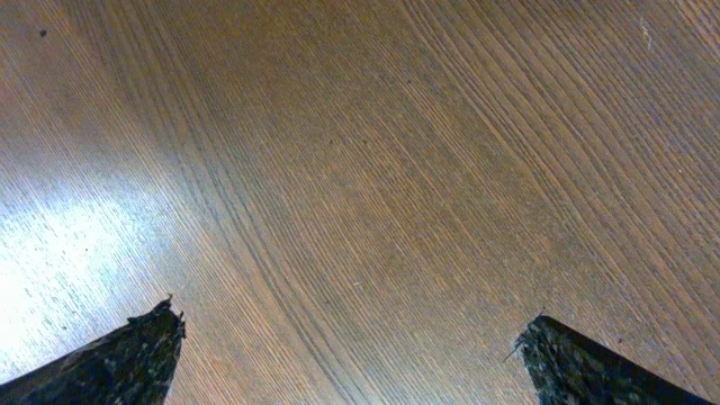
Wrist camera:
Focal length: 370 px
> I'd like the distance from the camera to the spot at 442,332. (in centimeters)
Somewhere near 21 cm.
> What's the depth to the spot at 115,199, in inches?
That's 10 in.
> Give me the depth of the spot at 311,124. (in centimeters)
Approximately 22 cm.
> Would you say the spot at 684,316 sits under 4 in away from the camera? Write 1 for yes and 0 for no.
0
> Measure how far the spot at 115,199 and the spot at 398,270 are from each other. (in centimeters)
Roughly 19 cm in a straight line.
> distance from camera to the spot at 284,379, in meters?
Estimated at 0.23 m.
